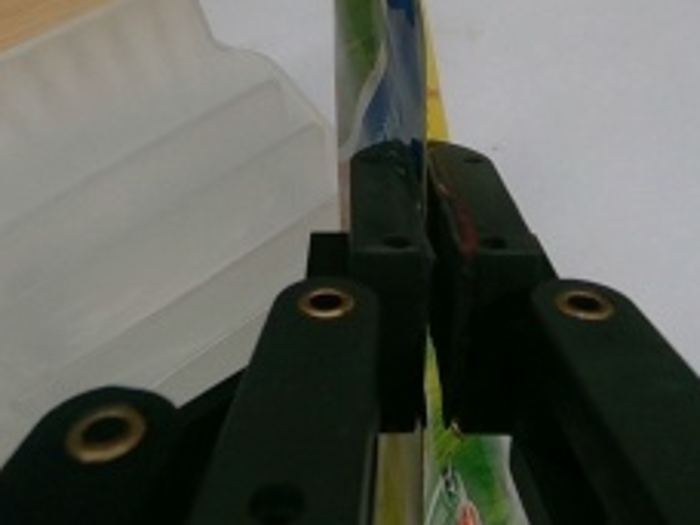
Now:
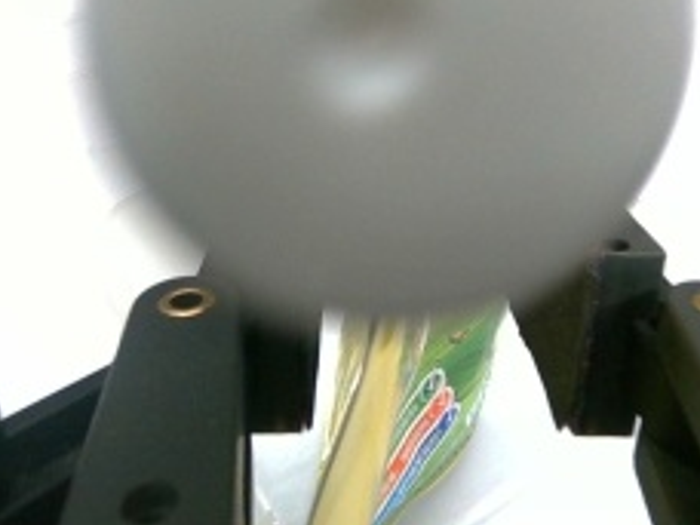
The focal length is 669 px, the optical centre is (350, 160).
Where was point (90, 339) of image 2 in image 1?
out of view
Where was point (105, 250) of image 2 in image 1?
hidden
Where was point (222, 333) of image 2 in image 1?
on the gripper
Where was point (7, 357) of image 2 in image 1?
out of view
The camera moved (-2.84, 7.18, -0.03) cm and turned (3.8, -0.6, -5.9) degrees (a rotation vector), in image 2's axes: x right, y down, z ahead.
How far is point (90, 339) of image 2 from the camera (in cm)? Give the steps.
Same point in image 1: out of view, so can't triangulate
Depth: about 21.6 cm
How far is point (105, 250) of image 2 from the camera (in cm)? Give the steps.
Same point in image 1: hidden, so can't triangulate
Depth: about 23.5 cm
